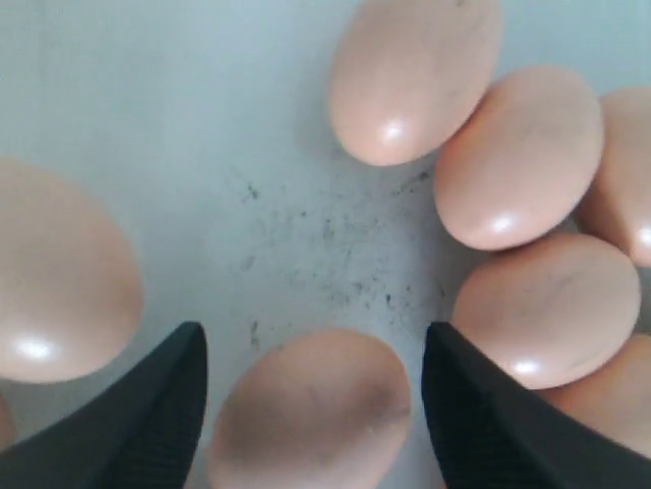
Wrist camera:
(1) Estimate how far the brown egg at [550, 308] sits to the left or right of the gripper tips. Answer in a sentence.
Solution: The left/right gap between the gripper fingers and the brown egg at [550, 308] measures 6cm right.
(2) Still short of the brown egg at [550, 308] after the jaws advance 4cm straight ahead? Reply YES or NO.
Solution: NO
